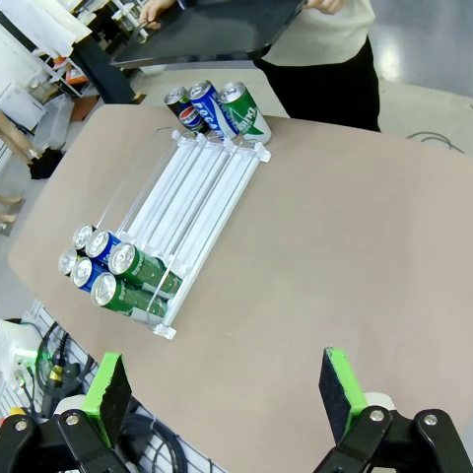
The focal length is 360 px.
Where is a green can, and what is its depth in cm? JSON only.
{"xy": [131, 265], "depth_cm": 50.4}
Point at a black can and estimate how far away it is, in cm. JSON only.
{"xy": [177, 101], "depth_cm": 67.3}
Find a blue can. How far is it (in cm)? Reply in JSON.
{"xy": [99, 246], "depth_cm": 54.9}
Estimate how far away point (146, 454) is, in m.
0.67
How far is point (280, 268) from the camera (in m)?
0.55
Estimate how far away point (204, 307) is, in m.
0.59
